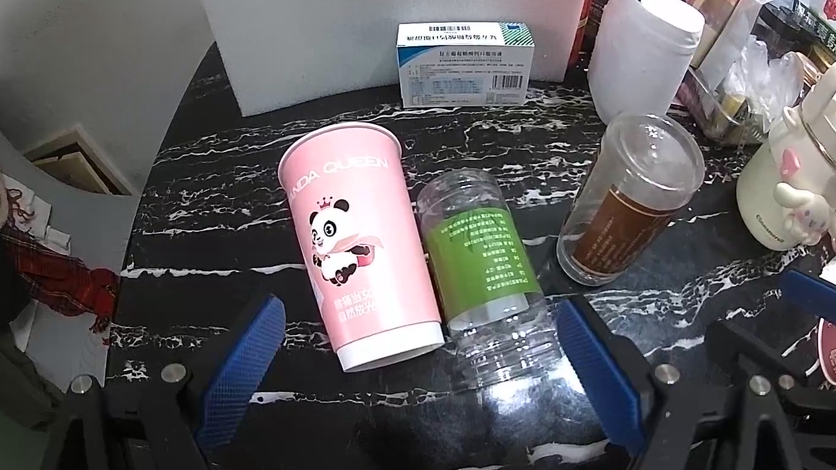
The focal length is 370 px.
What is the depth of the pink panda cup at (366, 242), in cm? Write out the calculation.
Physical size: about 6.8 cm
Edge pixels: (304, 261), (416, 228)
Size in pixels = sqrt((416 - 304)^2 + (261 - 228)^2) = 117 px
Distance from the camera = focal length * physical size / size in pixels = 370 * 6.8 / 117 = 21.5 cm
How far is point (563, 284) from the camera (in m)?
0.245
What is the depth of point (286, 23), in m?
0.298
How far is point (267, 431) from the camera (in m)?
0.189
